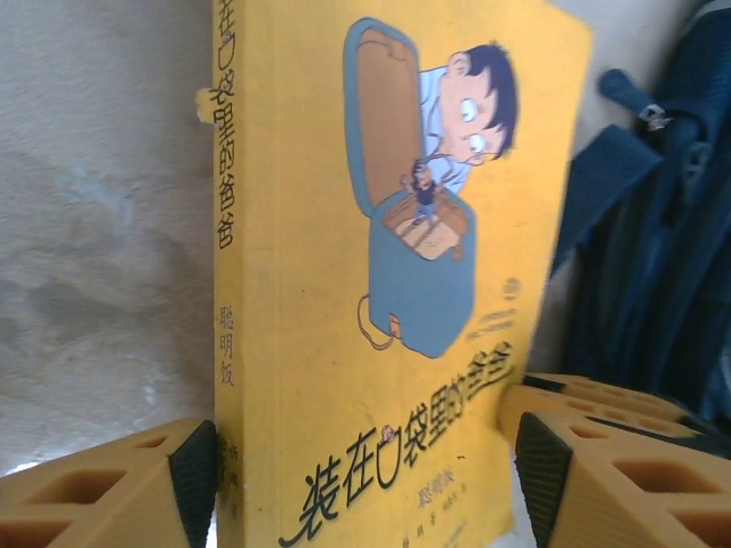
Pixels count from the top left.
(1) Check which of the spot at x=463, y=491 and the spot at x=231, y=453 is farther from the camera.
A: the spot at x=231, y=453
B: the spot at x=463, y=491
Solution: B
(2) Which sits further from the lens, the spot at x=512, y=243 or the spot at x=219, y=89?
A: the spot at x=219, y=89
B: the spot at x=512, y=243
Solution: B
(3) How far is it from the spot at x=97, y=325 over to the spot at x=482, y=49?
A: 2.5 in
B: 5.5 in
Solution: B
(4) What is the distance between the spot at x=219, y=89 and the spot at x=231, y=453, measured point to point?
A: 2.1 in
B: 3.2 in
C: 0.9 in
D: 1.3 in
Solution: B
